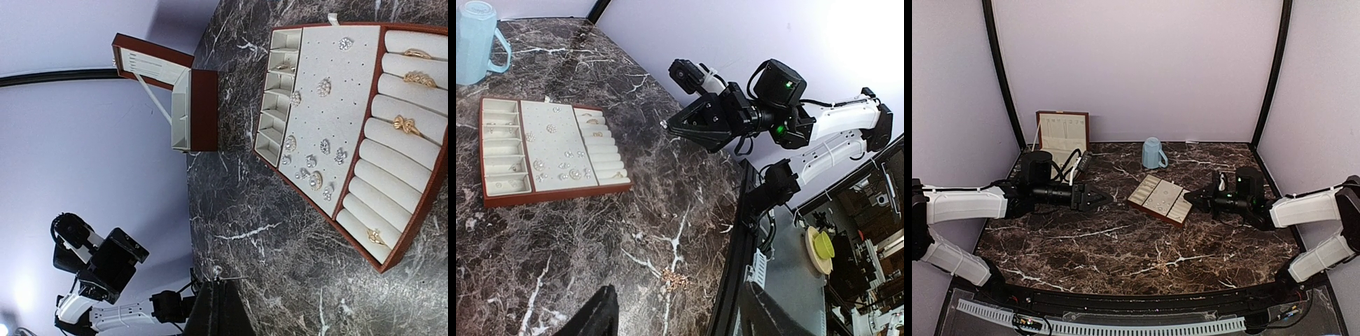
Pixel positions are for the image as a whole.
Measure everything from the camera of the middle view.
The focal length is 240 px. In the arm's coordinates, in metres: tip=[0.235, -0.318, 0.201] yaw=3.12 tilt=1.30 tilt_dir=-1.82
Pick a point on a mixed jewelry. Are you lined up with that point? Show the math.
Mixed jewelry: at (561, 166)
Going straight down, the gripper lands at: (562, 324)
Error right in the image ≈ -0.057 m
Error up in the image ≈ 0.177 m
Image right, in the arm's axes = (cos(yaw), sin(yaw)) = (cos(3.12), sin(3.12)) = (-1.000, 0.022)
Image up, in the arm's axes = (-sin(yaw), cos(yaw)) = (-0.022, -1.000)
Move = error right × image right + error up × image up = -0.057 × (-1.000, 0.022) + 0.177 × (-0.022, -1.000) = (0.053, -0.178) m
Target = tip + move = (0.235, -0.318) + (0.053, -0.178) = (0.288, -0.496) m
Distance to move = √(0.053² + (-0.178)²) = 0.186 m
Lined up (within 0.02 m)? 0.186 ≥ 0.02, so no
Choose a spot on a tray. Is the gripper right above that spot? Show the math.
Tray: at (554, 198)
Going straight down, the gripper lands at: (562, 324)
Error right in the image ≈ -0.048 m
Error up in the image ≈ 0.142 m
Image right, in the arm's axes = (cos(yaw), sin(yaw)) = (cos(3.12), sin(3.12)) = (-1.000, 0.022)
Image up, in the arm's axes = (-sin(yaw), cos(yaw)) = (-0.022, -1.000)
Move = error right × image right + error up × image up = -0.048 × (-1.000, 0.022) + 0.142 × (-0.022, -1.000) = (0.045, -0.143) m
Target = tip + move = (0.235, -0.318) + (0.045, -0.143) = (0.280, -0.461) m
Distance to move = √(0.045² + (-0.143)²) = 0.150 m
Lined up (within 0.02 m)? 0.150 ≥ 0.02, so no
